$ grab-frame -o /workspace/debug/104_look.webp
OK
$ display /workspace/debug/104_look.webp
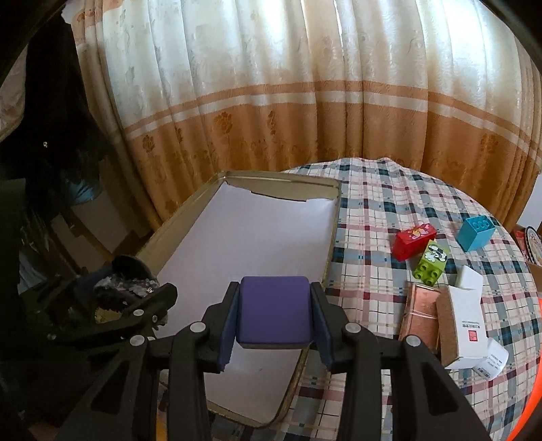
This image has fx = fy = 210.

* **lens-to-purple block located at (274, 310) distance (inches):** 4.0
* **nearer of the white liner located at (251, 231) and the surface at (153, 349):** surface at (153, 349)
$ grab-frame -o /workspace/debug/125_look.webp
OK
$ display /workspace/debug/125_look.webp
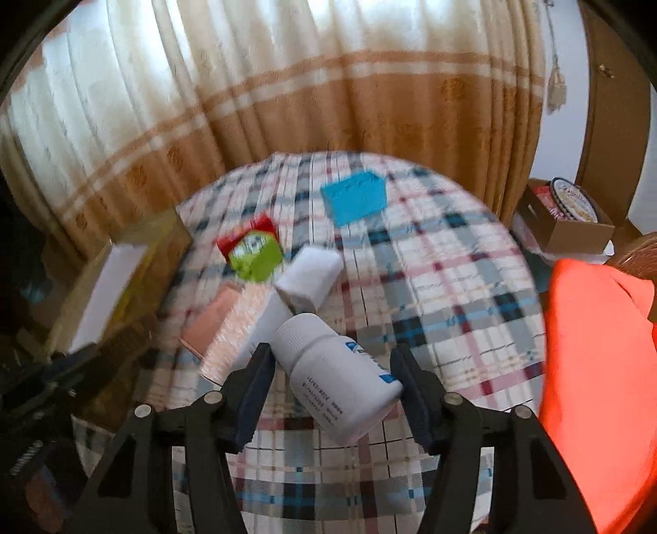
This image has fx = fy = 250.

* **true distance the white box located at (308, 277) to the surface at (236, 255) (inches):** 3.0
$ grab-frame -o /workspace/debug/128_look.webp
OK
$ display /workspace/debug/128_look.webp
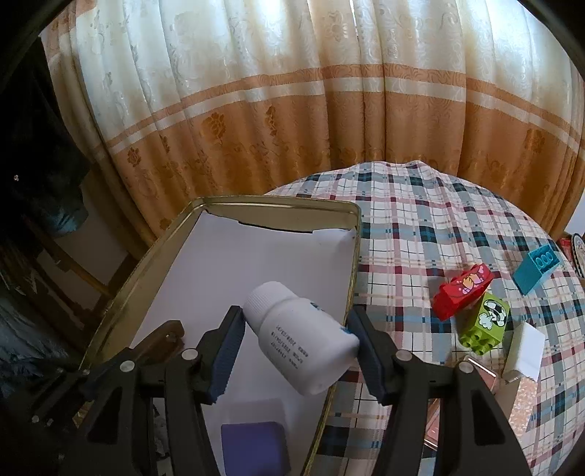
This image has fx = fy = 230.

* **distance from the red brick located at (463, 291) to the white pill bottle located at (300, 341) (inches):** 5.8
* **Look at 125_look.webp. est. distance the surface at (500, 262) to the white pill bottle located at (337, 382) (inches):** 7.1
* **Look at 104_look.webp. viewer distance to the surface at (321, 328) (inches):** 3.3
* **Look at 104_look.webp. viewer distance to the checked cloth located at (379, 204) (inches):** 11.8
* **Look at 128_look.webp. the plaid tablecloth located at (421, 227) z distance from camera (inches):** 9.2
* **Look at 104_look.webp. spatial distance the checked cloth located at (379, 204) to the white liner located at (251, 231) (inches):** 8.1
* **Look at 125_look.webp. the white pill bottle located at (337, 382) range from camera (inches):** 3.3
